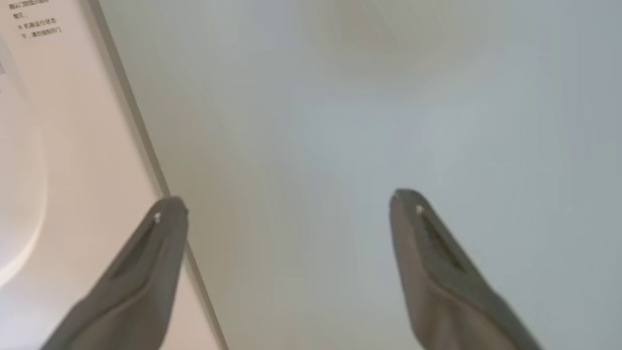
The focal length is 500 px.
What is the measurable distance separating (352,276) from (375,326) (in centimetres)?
7.0

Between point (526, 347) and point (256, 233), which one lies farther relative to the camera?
point (256, 233)

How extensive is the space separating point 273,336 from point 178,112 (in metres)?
0.252

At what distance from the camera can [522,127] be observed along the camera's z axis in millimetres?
351

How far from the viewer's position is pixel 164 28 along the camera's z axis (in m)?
0.309

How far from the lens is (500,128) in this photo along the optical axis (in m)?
0.351

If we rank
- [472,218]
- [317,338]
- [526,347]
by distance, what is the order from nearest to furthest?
[526,347] < [472,218] < [317,338]

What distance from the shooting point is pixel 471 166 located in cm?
37.1

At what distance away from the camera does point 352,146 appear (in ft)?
1.182

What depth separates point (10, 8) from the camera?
0.982 feet

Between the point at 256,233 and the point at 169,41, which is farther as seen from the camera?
the point at 256,233

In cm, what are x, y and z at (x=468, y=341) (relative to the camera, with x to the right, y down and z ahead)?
(2.4, 2.5, 7.8)

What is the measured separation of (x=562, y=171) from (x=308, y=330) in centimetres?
26.3

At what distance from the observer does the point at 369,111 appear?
343 mm

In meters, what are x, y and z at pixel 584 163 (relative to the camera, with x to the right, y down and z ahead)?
(0.201, -0.008, 0.369)

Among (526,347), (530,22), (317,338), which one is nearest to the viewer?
(526,347)

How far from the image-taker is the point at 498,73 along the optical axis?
0.328 meters

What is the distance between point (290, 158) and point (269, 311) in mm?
173

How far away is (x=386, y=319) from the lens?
47.0 cm

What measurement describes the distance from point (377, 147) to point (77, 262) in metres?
0.281

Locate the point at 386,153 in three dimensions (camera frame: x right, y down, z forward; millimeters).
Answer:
(54, -15, 363)

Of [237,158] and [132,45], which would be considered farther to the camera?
[237,158]

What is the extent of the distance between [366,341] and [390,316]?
0.042 metres
